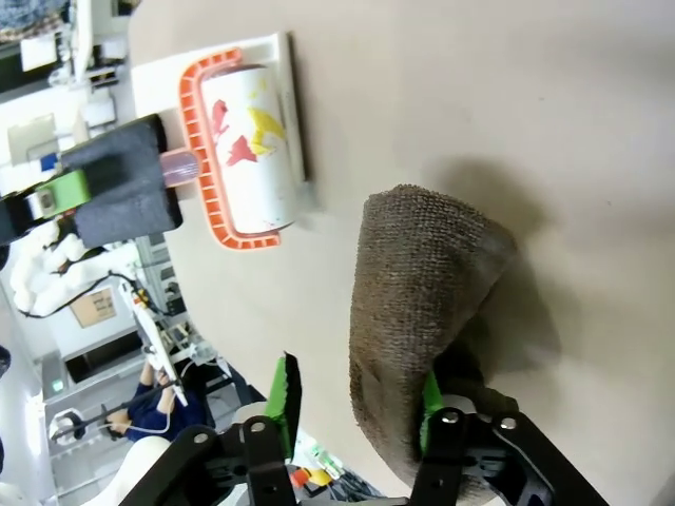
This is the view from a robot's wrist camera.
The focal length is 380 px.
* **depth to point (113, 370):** 471.4 cm
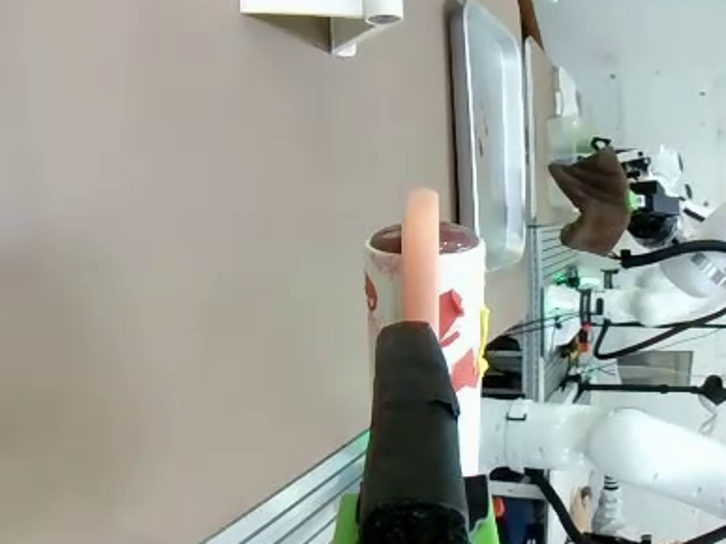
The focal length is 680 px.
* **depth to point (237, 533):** 43.9 cm
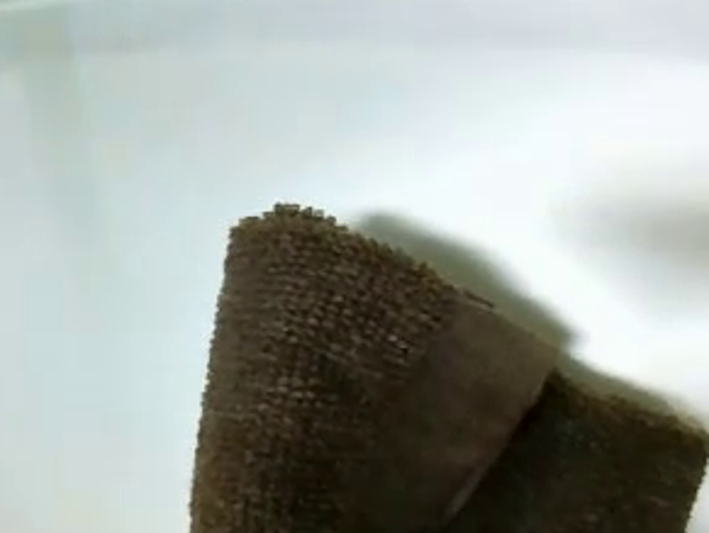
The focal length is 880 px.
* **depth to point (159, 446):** 17.3 cm
